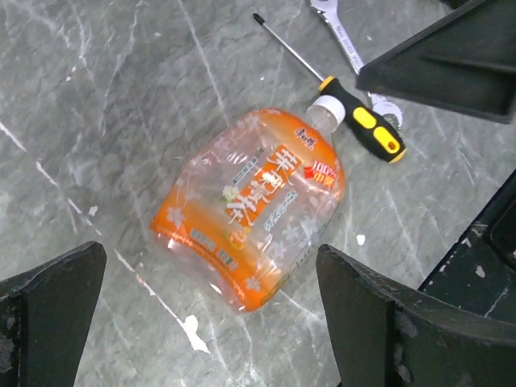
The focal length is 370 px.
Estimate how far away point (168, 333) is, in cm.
30.3
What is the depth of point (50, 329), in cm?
10.4
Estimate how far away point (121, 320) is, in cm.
29.8
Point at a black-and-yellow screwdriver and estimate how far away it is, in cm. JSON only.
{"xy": [377, 134], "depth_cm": 34.2}
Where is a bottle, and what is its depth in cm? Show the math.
Pixel: (253, 198)
Opposite edges: (211, 142), (318, 235)
Size in pixels = √((318 - 211)² + (235 - 142)²) = 142 px
Real size ≈ 10.7 cm
Depth = focal length · real size / size in pixels = 370 · 10.7 / 142 = 27.9 cm
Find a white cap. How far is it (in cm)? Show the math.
Pixel: (327, 101)
Opposite edges: (319, 97), (344, 117)
Size in pixels = √((344 - 319)² + (117 - 97)²) = 32 px
Real size ≈ 2.9 cm
Depth = focal length · real size / size in pixels = 370 · 2.9 / 32 = 33.5 cm
